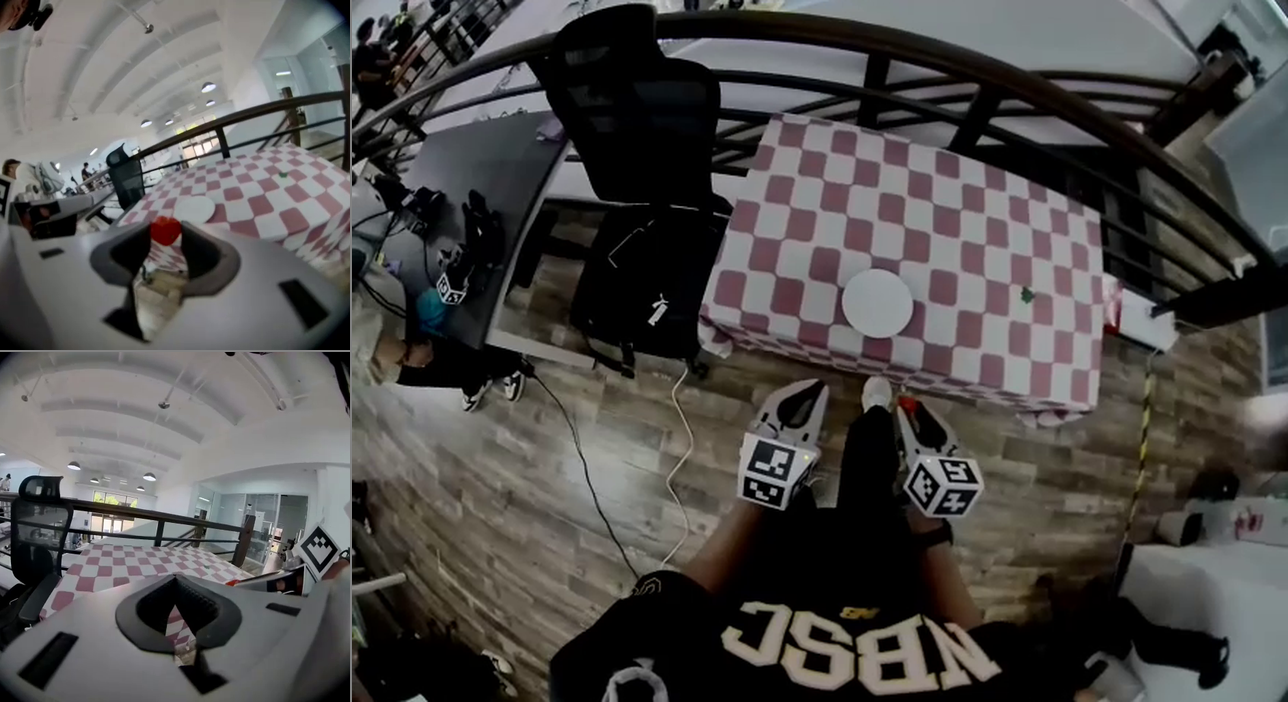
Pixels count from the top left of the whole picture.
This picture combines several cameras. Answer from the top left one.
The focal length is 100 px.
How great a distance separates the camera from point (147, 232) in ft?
0.318

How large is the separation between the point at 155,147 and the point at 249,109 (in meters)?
0.785

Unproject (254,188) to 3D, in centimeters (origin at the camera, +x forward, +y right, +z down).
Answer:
(33.5, 29.1, 5.0)

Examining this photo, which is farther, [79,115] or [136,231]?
[79,115]

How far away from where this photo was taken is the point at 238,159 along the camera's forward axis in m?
0.601

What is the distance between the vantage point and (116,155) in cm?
88.4

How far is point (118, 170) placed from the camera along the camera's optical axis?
0.927 meters

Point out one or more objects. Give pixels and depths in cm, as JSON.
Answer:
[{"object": "strawberry", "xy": [166, 229], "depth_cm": 10.2}]

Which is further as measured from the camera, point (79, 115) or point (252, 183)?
point (79, 115)

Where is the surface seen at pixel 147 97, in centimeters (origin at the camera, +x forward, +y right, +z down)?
(431.2, -128.0, -387.5)

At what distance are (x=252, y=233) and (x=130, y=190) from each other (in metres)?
0.914

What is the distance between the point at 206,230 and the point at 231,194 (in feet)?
1.085

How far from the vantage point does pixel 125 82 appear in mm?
2679

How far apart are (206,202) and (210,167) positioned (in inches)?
13.67

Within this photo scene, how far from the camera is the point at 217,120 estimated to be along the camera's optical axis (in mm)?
641

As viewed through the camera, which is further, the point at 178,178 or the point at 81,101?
the point at 81,101

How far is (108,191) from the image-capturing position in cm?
113.6

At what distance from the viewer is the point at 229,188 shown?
39.8 centimetres
